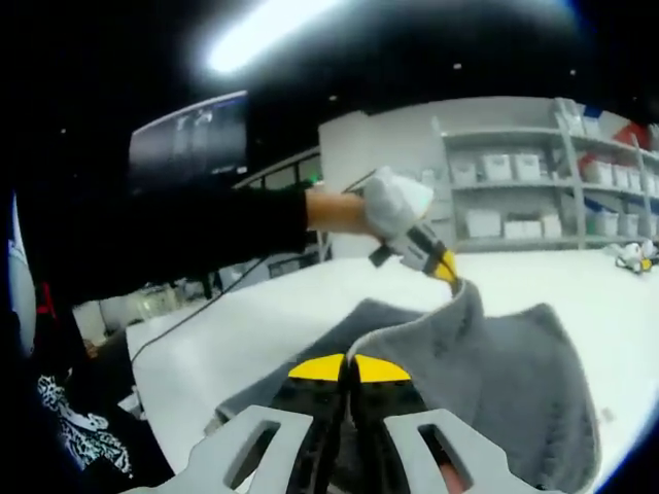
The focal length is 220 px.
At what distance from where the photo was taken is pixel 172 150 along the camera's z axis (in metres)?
0.567

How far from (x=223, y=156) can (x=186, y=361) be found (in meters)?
0.652

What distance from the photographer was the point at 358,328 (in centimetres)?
37.1

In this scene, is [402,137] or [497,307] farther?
[402,137]

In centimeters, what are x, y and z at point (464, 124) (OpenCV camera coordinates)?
(152.9, -169.1, 209.6)

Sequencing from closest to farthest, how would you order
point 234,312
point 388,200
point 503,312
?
point 388,200, point 503,312, point 234,312

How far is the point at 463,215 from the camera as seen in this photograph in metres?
2.099

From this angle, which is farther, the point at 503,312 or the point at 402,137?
the point at 402,137

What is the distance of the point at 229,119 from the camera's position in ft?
1.954

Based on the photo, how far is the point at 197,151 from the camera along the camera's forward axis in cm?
59.5

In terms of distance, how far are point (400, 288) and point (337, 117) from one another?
10.036 feet

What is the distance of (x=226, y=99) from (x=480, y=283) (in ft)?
3.483

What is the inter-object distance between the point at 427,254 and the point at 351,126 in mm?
3045

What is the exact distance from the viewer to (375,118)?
265.7 cm

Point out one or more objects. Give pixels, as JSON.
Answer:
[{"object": "dark sleeve", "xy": [154, 242]}]

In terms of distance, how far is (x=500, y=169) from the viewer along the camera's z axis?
5.038 ft

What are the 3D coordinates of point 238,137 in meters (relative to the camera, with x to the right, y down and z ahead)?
(-0.370, -0.418, 0.617)

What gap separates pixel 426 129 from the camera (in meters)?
2.366
